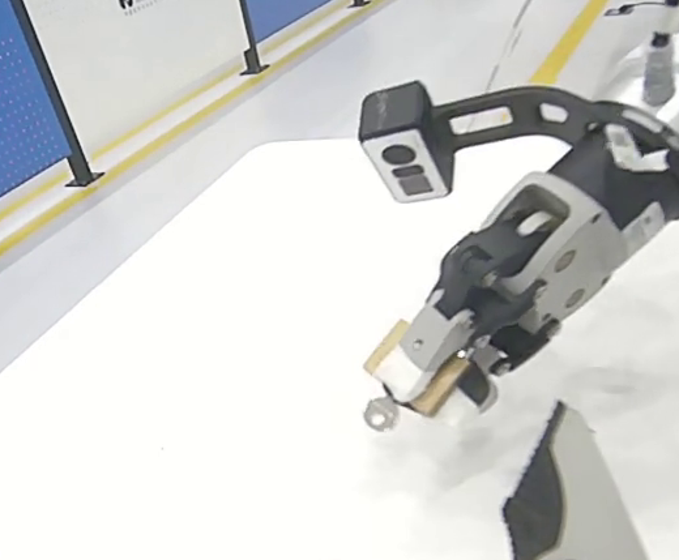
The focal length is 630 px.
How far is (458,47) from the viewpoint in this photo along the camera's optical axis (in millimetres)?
3420

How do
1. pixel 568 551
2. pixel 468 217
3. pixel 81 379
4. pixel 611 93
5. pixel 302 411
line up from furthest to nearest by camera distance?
1. pixel 468 217
2. pixel 81 379
3. pixel 302 411
4. pixel 611 93
5. pixel 568 551

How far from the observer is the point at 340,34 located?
3979 mm

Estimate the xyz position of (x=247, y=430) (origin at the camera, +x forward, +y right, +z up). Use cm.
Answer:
(40.7, -6.1, -10.0)

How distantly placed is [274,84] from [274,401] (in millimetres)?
3121

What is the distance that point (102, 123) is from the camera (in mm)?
2704

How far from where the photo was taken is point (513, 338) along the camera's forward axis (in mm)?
320

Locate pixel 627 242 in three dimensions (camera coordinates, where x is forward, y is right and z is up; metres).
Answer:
(0.305, 0.128, 0.016)

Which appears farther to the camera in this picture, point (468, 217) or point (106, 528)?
point (468, 217)

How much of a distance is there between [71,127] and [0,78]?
13.56 inches

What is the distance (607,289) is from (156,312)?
0.36 metres

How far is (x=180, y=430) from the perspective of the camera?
41.5 centimetres

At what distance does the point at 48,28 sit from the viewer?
2.41 metres

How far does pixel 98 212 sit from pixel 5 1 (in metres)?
0.81

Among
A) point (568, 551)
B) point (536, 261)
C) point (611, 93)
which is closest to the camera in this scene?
point (568, 551)

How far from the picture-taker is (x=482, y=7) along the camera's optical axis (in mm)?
3985

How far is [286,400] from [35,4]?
8.169 ft

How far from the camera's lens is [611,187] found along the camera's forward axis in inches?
11.77

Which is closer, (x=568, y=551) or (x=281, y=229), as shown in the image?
(x=568, y=551)

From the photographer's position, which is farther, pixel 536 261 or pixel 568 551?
pixel 536 261

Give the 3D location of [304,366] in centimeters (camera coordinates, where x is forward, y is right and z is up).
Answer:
(45.8, -2.5, -6.3)

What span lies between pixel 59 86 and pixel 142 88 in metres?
0.47

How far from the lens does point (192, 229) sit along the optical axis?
26.61 inches
